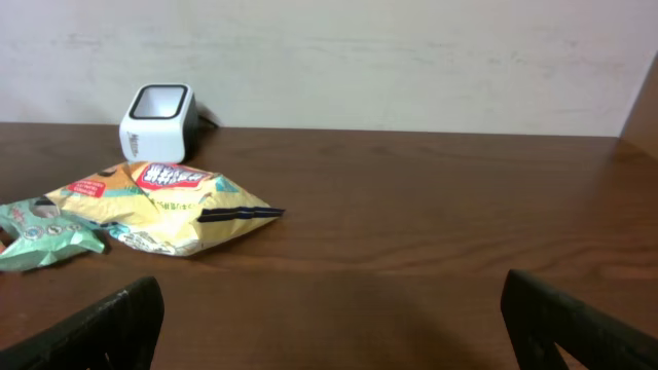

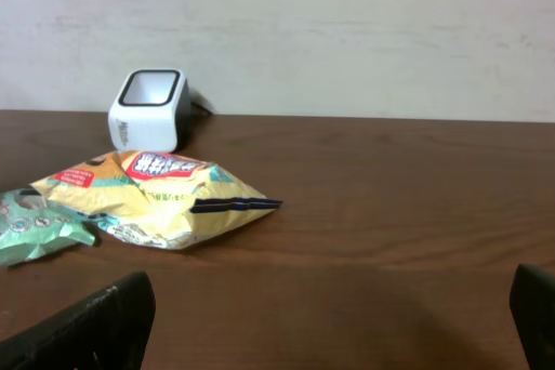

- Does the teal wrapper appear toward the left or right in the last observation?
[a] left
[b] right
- a
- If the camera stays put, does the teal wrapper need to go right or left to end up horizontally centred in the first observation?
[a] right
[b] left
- a
